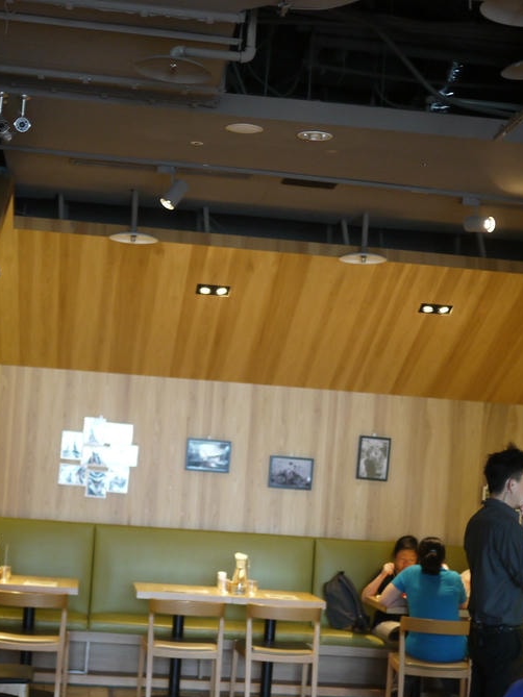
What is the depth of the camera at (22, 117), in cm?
678.1
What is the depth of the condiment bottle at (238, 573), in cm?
974.4
